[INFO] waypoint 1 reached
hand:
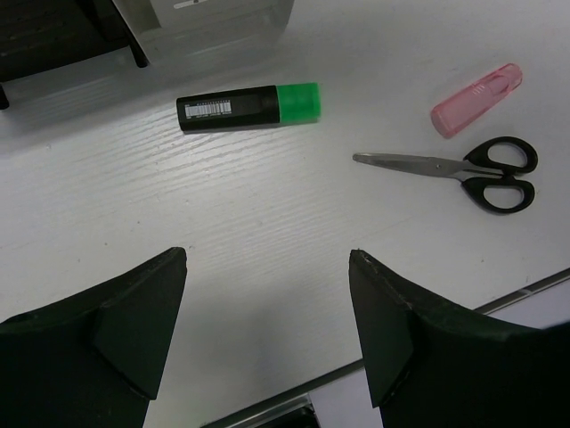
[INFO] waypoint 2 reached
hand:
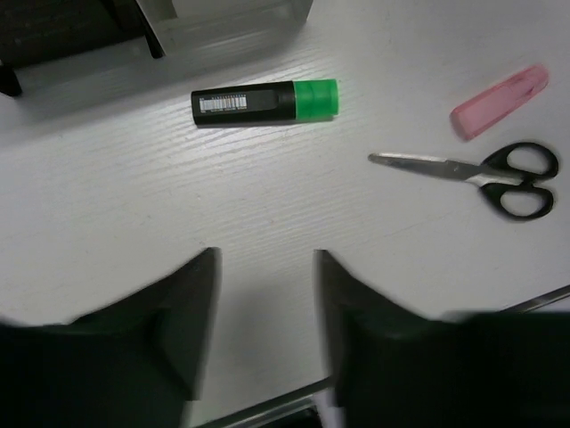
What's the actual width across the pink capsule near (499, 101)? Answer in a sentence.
My estimate is 26 mm.
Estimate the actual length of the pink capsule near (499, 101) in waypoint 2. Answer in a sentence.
My estimate is 93 mm.
